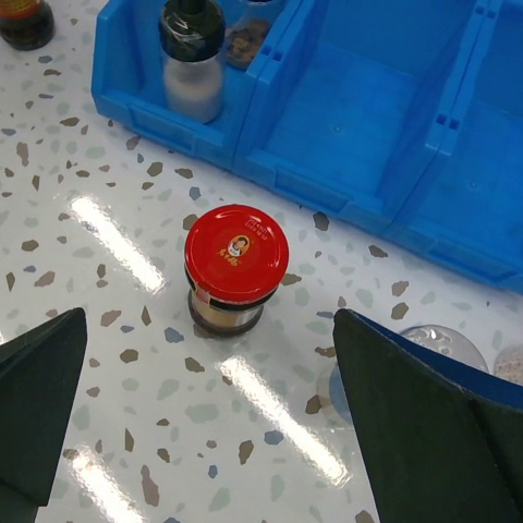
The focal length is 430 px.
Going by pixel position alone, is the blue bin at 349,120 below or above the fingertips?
Above.
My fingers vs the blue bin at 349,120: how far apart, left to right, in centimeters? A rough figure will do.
15 cm right.
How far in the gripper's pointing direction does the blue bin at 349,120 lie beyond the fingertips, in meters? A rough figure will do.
0.34 m.
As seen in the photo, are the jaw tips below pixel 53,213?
Yes.
